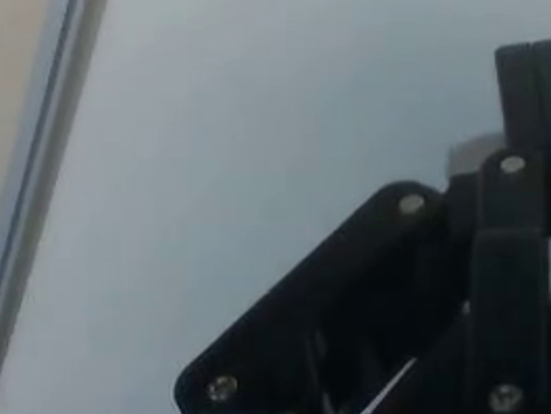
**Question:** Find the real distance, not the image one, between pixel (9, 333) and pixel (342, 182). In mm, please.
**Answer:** 157 mm.

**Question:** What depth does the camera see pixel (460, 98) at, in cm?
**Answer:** 39.5 cm.

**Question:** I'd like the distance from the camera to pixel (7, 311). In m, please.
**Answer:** 0.490 m.

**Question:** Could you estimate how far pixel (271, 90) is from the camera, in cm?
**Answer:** 41.1 cm.

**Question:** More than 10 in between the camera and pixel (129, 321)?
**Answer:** Yes.

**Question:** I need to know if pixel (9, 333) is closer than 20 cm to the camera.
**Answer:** No.

